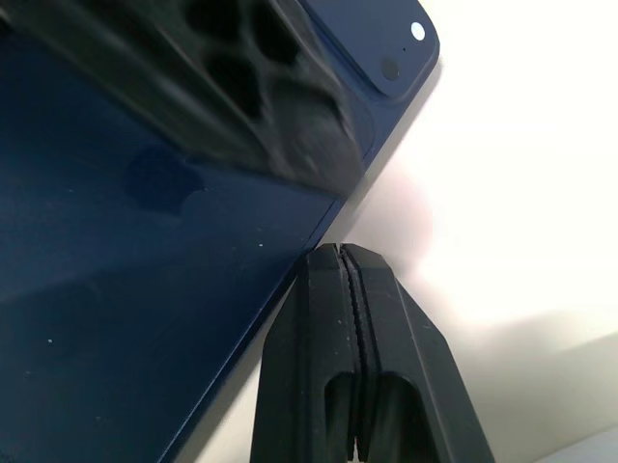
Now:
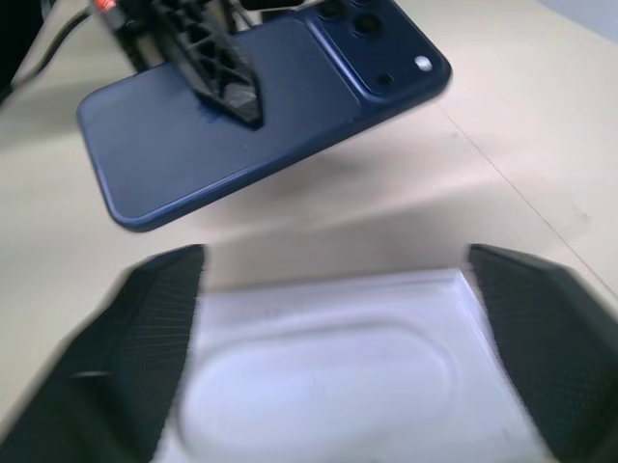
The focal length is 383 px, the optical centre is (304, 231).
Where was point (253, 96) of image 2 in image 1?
moved
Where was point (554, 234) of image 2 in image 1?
out of view
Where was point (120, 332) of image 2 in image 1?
on the gripper
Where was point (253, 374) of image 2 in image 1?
out of view
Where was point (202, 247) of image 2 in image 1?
on the gripper
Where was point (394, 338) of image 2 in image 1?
out of view
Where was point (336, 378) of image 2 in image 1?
out of view
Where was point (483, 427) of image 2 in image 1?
out of view
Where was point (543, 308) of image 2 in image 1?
on the gripper
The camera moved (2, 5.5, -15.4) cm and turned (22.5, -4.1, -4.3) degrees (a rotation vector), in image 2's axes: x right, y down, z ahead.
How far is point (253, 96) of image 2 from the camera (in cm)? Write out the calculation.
In image 1: it moved, so can't triangulate
Depth by eye ≈ 13.9 cm
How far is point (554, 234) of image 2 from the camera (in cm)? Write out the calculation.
In image 1: out of view, so can't triangulate
Depth by eye ≈ 25.1 cm
